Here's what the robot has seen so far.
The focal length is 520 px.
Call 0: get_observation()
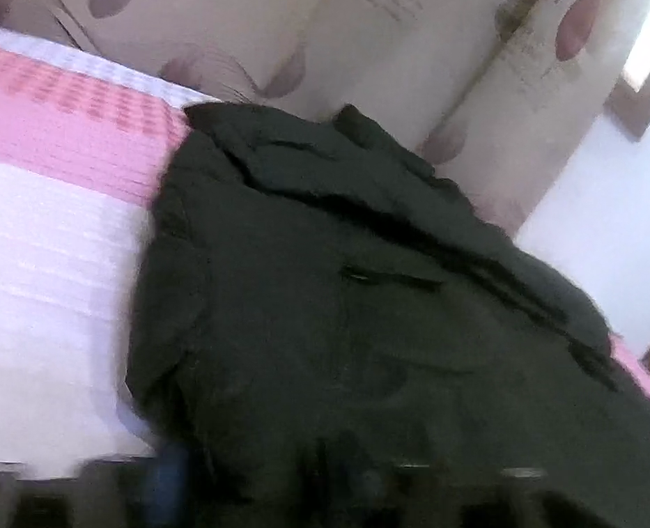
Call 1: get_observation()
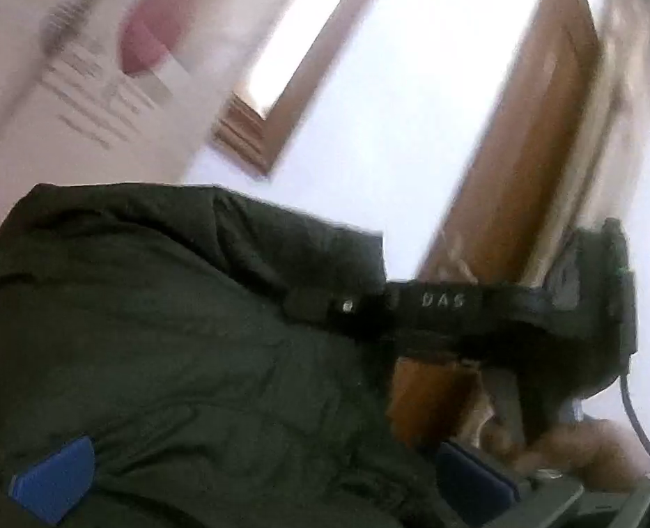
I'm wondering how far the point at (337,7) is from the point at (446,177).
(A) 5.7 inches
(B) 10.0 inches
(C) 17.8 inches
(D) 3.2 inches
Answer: (C)
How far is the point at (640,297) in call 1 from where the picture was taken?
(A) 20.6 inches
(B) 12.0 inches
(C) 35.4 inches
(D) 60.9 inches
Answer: (D)
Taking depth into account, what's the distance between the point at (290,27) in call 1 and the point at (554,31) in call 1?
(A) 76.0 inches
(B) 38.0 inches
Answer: (B)
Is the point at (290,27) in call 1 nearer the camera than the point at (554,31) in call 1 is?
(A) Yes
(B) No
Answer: (A)
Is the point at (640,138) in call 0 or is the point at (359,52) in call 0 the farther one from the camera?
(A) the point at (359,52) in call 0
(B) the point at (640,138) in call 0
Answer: (B)
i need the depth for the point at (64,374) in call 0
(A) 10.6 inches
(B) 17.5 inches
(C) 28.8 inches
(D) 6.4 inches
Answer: (D)
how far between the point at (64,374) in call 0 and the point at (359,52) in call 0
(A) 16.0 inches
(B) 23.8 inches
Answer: (B)
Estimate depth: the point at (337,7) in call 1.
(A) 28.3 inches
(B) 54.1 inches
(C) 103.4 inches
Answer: (A)
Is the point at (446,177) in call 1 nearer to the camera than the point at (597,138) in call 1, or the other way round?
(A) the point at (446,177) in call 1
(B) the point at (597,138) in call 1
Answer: (A)
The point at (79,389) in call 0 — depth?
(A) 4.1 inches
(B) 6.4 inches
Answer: (B)
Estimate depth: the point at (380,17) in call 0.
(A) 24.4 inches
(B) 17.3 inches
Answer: (A)
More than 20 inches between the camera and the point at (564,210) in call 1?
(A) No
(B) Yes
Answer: (B)
